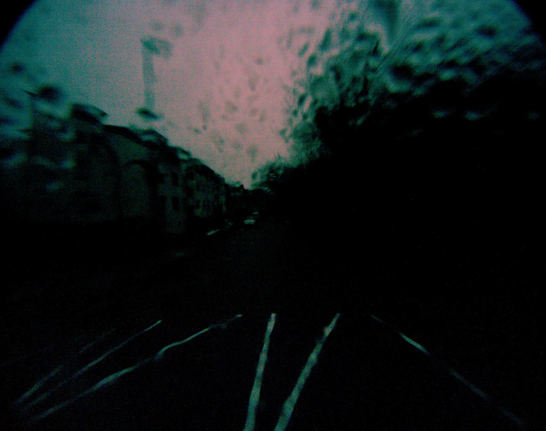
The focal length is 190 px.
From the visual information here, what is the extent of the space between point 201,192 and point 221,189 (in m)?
13.4

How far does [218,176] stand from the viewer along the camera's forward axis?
136 ft

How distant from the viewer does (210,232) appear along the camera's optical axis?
17.1m

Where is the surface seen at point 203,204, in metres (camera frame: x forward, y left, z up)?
(31.23, 11.46, 2.17)

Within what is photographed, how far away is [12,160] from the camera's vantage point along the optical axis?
15.3 meters

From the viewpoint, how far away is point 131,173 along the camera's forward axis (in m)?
17.2

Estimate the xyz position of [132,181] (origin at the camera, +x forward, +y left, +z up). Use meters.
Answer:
(17.25, 12.76, 3.25)

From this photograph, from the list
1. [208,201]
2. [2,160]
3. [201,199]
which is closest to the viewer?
[2,160]

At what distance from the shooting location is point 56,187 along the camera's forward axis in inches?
614

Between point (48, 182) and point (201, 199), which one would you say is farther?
point (201, 199)

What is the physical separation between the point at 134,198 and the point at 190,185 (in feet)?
30.4

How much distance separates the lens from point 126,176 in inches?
677

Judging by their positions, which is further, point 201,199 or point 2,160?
point 201,199

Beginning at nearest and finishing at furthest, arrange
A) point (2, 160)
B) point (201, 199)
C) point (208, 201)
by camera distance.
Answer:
point (2, 160) → point (201, 199) → point (208, 201)

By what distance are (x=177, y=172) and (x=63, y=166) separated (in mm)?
8967

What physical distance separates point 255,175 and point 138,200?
59.2 m

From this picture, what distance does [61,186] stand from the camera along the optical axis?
15601 millimetres

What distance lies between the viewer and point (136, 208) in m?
17.4

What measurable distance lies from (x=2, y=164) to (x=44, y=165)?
3.23 meters

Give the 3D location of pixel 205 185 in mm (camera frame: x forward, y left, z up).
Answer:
(32368, 11568, 5474)

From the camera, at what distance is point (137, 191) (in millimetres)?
17314

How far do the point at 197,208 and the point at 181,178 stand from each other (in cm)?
633
